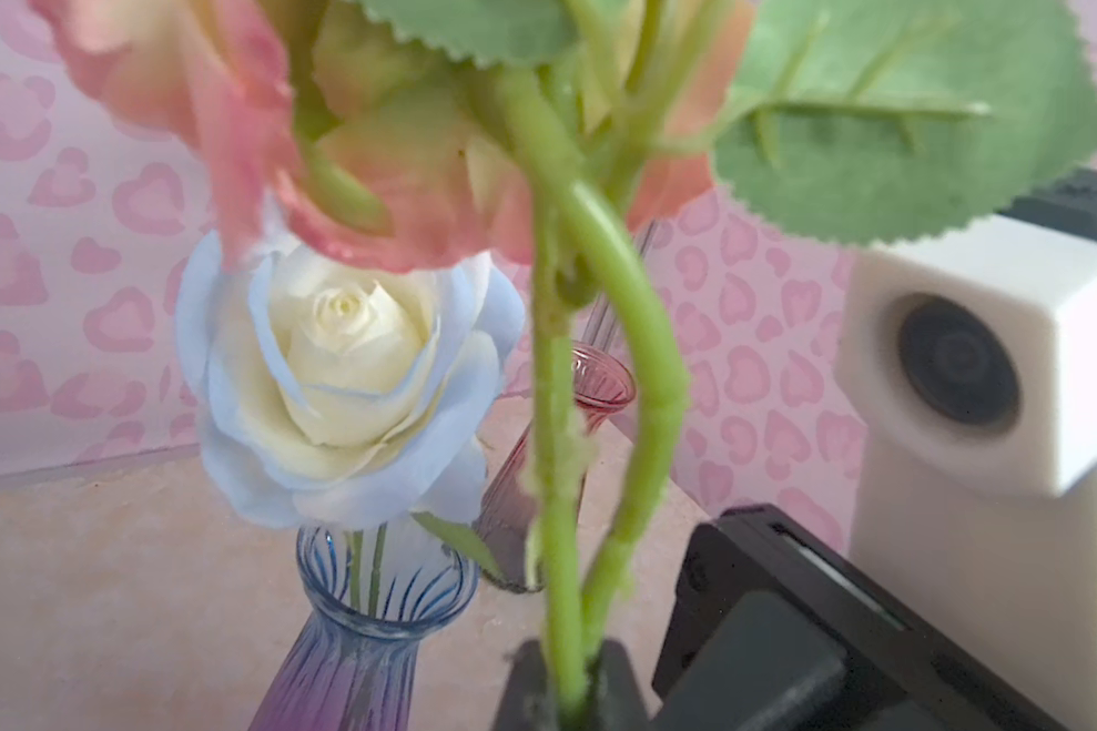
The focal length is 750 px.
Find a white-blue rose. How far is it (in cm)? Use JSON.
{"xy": [345, 371], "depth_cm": 16.3}
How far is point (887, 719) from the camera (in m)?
0.116
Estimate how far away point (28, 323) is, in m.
0.616
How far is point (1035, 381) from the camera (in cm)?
9.5
